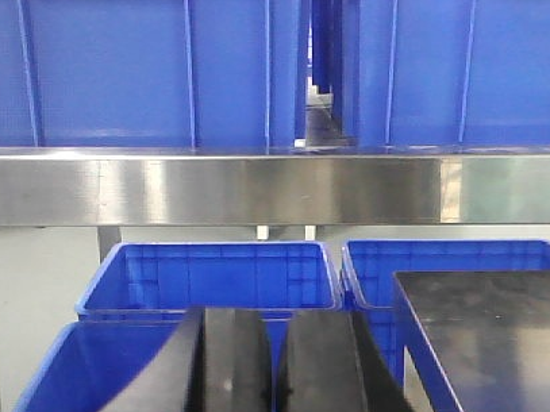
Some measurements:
* **distance camera to the point at (85, 60):** 56.4 centimeters.
* **the point at (134, 359) depth (from camera):** 99.5 centimeters.
* **camera range to the point at (334, 320):** 11.2 centimeters.
* **additional distance the point at (118, 7) beyond the point at (457, 404):** 14.4 centimeters.
* **the point at (118, 41) distance to camera:** 55.9 centimeters.
* **Euclidean the point at (134, 359)–the point at (118, 7):** 60.1 centimeters.
* **measured depth of the point at (22, 199):** 53.0 centimeters.
